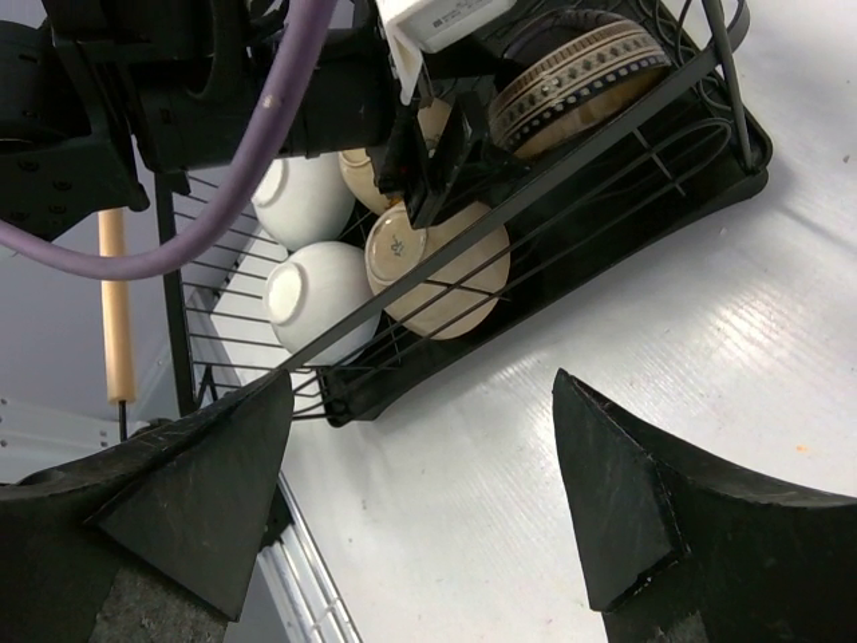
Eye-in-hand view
the beige bowl at pixel (397,247) lateral position vs fingertips = Left: 27 mm
the white bowl at pixel (319,287) observed depth = 441 mm
the beige bowl at pixel (397,247) forward separation from fingertips along the gripper's axis = 202 mm
lateral gap from the gripper to the white bowl at pixel (319,287) = Left: 97 mm
